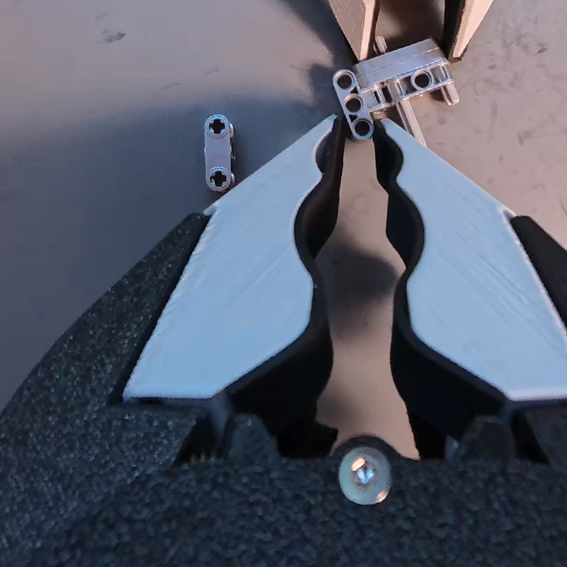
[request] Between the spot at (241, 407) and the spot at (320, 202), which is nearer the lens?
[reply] spot at (241, 407)
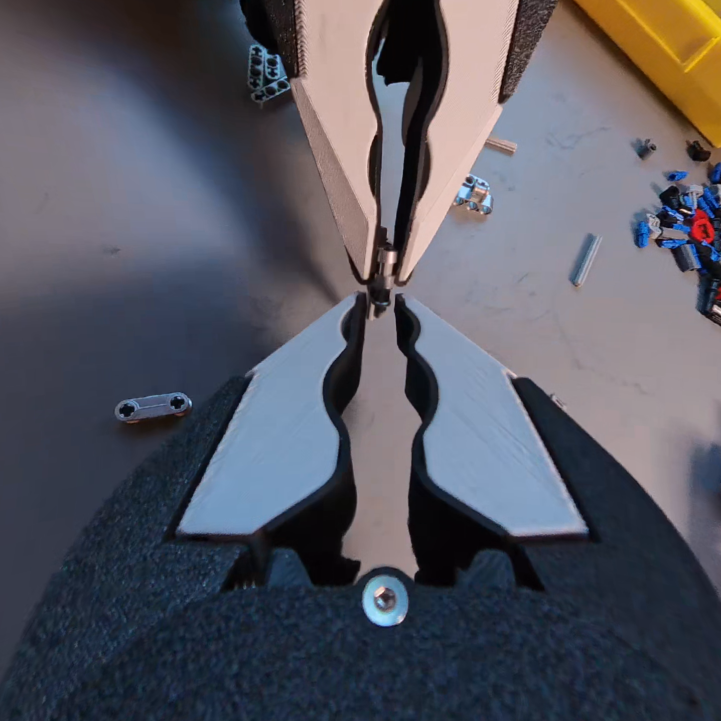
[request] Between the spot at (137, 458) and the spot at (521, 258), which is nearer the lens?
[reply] spot at (137, 458)
